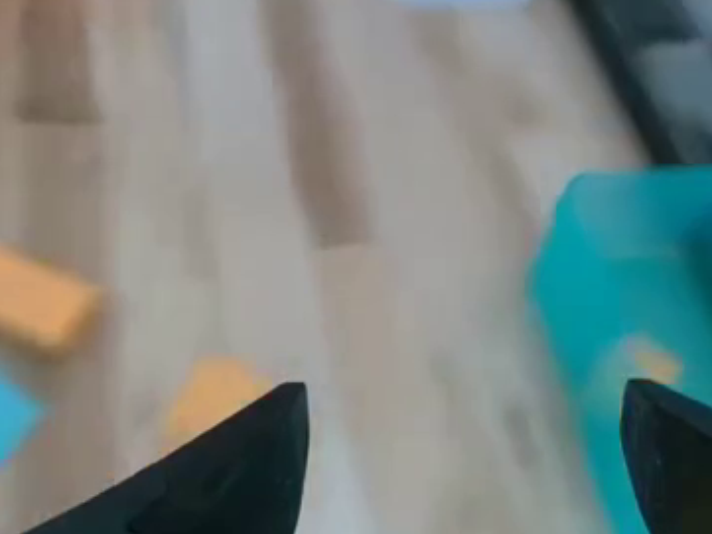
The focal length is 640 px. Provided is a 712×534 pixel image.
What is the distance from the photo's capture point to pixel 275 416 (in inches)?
3.52

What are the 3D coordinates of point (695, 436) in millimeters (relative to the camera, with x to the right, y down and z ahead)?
(44, 22, 78)

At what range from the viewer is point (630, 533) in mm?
256

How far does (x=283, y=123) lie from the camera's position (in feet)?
1.187

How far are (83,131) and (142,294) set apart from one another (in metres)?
0.100

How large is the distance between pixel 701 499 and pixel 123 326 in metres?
0.251

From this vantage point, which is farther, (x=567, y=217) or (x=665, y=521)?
(x=567, y=217)

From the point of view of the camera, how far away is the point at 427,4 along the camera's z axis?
1.441 ft

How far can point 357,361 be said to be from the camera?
0.293 meters

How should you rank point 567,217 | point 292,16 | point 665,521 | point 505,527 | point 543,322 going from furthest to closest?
1. point 292,16
2. point 543,322
3. point 567,217
4. point 505,527
5. point 665,521

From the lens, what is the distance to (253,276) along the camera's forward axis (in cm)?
30.7

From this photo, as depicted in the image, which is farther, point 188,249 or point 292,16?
point 292,16

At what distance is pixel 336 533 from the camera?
251 millimetres

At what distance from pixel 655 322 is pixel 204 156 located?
0.835 ft

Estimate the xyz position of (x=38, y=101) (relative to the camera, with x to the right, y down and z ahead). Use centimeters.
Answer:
(-16.0, -8.3, 34.0)

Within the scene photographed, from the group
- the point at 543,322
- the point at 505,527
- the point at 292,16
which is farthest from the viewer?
the point at 292,16

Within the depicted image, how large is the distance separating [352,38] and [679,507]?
37.5 centimetres

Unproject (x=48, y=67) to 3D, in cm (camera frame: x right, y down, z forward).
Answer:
(-16.0, -10.4, 35.3)

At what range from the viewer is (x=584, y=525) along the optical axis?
0.881 ft

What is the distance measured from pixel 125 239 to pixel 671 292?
287 mm

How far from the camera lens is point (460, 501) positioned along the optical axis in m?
0.266

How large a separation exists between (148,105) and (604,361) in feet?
0.863

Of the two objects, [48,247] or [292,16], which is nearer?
[48,247]
